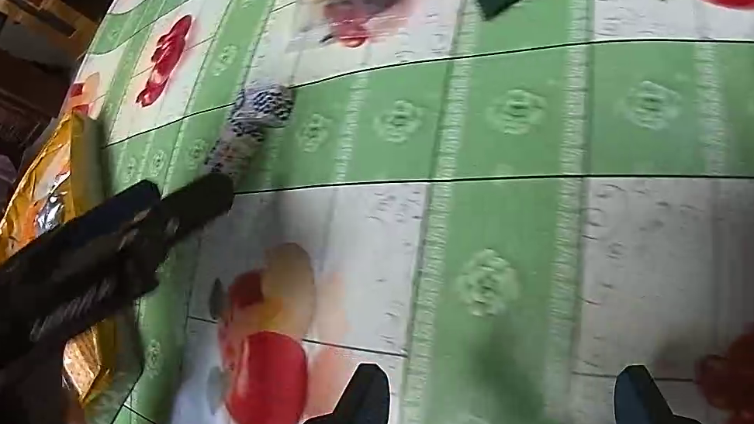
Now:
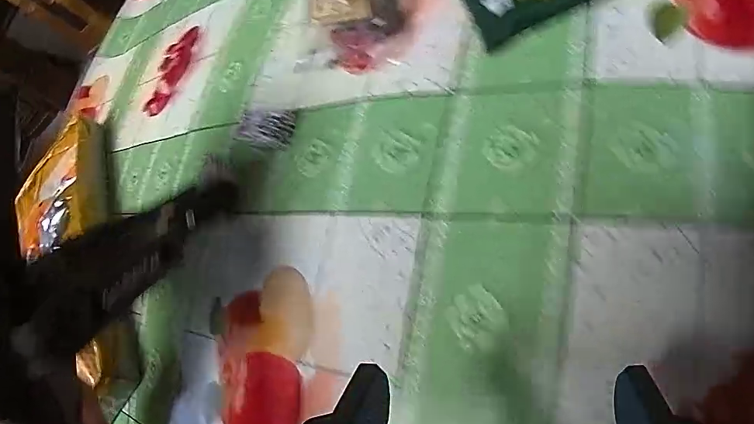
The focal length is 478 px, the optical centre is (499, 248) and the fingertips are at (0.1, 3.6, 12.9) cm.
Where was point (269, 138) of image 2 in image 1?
[266, 114]
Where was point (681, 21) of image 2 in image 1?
out of view
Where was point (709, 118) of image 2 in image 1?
[715, 75]
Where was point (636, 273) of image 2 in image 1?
[649, 231]
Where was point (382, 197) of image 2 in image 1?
[386, 167]
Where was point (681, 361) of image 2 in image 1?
[700, 317]
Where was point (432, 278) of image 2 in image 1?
[440, 246]
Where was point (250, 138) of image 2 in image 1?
[247, 116]
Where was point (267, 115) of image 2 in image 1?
[263, 92]
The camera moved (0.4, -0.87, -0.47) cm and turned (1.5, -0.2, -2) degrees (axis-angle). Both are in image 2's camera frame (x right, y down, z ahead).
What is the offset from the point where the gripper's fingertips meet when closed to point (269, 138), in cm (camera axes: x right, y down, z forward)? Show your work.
In image 1: (266, 114)
Lens distortion: too large to triangulate
Depth by eye ≈ 22.0 cm
Right of the camera ≈ -11.8 cm
Down from the camera ≈ -5.7 cm
Offset = (right, down, depth) - fingertips = (-11.8, -5.7, 22.0) - (0.1, 3.6, 12.9) = (-11.9, -9.3, 9.1) cm
Between the fingers? no
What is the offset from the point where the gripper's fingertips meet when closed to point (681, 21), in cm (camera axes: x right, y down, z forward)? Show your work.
In image 1: out of view, so can't triangulate
Depth by eye ≈ 17.9 cm
Right of the camera ≈ 7.9 cm
Down from the camera ≈ -9.9 cm
Offset = (right, down, depth) - fingertips = (7.9, -9.9, 17.9) - (0.1, 3.6, 12.9) = (7.8, -13.5, 5.0) cm
Between the fingers? no
